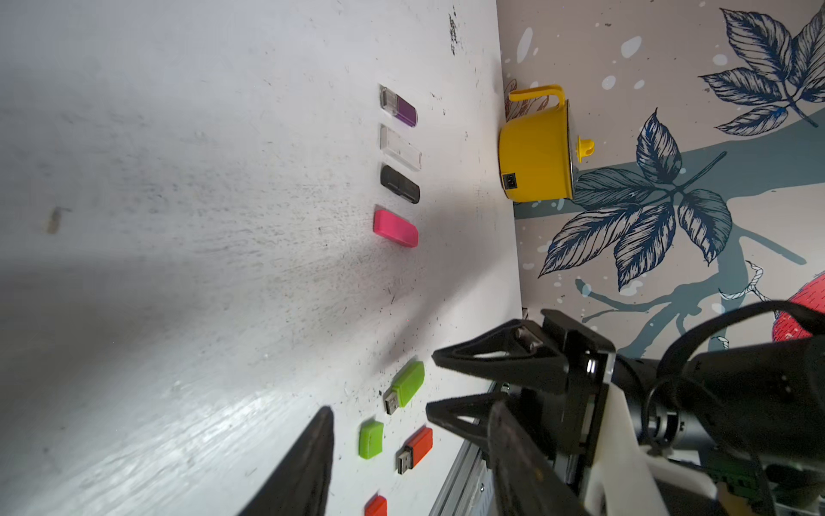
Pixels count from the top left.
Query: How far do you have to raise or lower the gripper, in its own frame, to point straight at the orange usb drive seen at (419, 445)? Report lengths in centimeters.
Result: 17.2 cm down
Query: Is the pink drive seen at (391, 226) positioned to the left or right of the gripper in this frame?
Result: Left
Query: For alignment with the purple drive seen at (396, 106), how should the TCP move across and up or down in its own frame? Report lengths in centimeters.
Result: 1.2 cm left and 8.0 cm up
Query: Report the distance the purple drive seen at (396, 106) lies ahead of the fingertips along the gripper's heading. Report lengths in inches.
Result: ~8.5 in
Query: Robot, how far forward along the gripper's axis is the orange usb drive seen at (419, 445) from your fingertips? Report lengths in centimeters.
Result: ~9.6 cm
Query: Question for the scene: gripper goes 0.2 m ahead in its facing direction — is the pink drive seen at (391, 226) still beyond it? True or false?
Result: False
